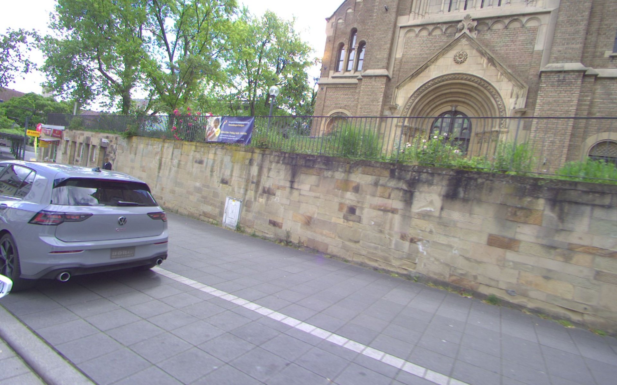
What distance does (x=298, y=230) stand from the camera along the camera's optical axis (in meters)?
8.10

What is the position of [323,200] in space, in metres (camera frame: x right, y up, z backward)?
(0.33, 0.02, -7.66)

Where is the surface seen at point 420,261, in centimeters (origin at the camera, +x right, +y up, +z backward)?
(214, -113, -614)

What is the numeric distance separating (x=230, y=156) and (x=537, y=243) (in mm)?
8205

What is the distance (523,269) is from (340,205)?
366 centimetres

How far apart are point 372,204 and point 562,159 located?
866cm

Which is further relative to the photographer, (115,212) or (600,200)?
(600,200)

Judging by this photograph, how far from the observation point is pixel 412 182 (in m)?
6.35

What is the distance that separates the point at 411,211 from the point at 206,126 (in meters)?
8.72

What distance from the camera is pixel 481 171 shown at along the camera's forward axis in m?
5.86

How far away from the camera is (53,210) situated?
11.1 feet

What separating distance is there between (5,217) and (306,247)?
5.58m

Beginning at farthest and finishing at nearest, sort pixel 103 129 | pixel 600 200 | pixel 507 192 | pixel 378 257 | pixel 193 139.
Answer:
pixel 103 129
pixel 193 139
pixel 378 257
pixel 507 192
pixel 600 200

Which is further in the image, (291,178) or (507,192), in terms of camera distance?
(291,178)

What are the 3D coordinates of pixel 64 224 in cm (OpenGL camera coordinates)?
(-266, -24, -344)

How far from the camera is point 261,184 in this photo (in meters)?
9.06

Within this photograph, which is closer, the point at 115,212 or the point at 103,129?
the point at 115,212

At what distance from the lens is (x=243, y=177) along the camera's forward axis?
9576 mm

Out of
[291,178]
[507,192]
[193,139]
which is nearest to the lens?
[507,192]

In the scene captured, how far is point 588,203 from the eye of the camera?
15.3ft

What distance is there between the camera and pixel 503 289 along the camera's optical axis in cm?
527

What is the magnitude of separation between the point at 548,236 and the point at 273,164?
6316 millimetres

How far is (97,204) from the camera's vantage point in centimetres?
371
